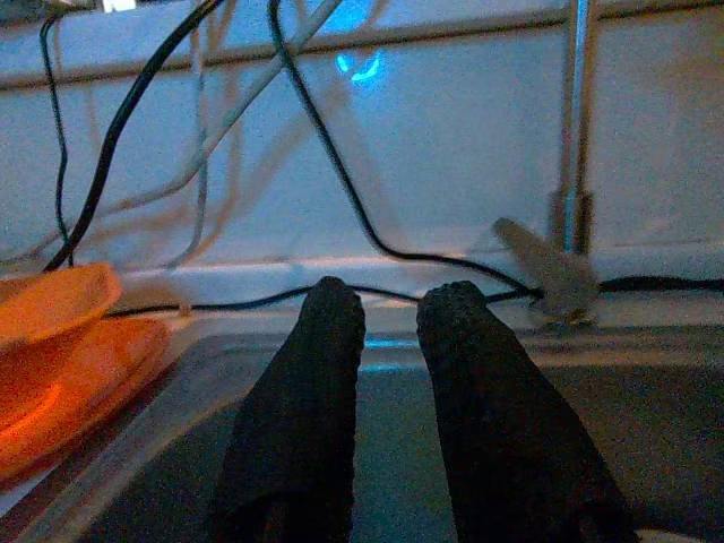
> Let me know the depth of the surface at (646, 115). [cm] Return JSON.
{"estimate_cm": 30}
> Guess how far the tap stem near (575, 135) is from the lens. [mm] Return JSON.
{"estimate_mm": 270}
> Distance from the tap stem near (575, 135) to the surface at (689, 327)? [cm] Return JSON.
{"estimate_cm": 14}
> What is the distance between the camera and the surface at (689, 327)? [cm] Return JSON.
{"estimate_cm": 28}
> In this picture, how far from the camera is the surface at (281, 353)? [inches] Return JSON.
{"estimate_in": 3}
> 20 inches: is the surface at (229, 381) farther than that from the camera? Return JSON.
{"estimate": false}
